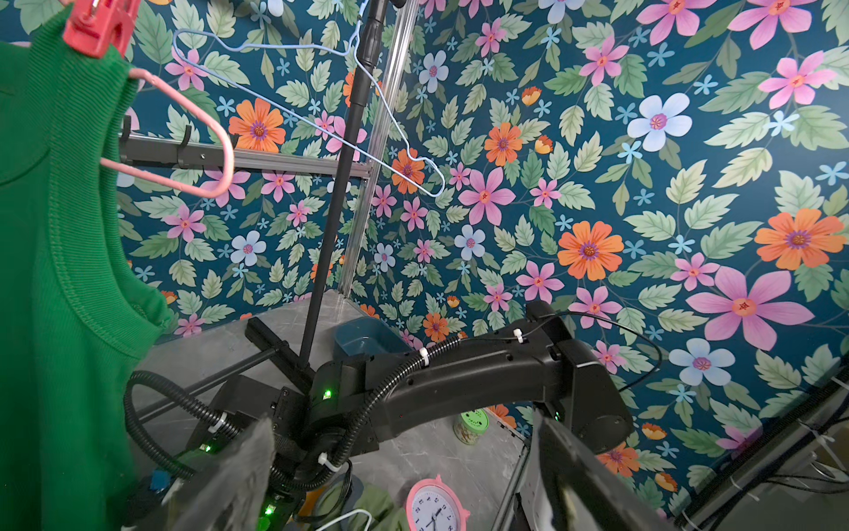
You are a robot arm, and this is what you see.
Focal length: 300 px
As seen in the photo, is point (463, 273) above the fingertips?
yes
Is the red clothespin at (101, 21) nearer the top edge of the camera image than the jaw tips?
yes
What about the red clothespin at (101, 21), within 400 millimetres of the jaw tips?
yes
